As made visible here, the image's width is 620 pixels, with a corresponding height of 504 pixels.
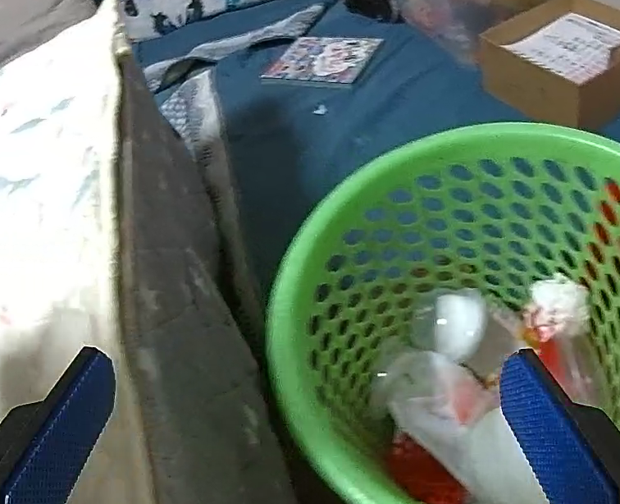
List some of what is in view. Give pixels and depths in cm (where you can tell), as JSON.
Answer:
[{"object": "red scrap", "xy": [422, 469], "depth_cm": 34.9}, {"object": "cardboard box", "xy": [574, 70]}, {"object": "blue bedsheet", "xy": [385, 111], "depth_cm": 82.0}, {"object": "white plastic bag", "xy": [435, 399], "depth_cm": 31.2}]

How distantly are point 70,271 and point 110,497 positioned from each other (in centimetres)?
15.1

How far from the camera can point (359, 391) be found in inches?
14.40

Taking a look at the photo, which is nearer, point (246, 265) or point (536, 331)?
point (536, 331)

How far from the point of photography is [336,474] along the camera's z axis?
0.690ft

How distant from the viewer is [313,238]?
30.5 cm

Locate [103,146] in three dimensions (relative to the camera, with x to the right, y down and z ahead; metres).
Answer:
(-0.169, -0.084, 0.383)

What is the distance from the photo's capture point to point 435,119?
0.772 m

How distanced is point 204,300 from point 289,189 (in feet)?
1.147

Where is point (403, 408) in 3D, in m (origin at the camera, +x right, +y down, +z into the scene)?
(0.059, 0.100, 0.308)

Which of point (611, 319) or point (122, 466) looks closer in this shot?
point (122, 466)

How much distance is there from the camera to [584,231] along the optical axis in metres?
0.339

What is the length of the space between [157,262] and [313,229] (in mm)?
119

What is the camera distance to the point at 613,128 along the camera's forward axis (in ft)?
2.178

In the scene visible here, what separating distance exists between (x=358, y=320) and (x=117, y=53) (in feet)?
1.202

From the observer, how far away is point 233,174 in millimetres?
831

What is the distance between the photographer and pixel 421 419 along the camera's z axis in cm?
29.9
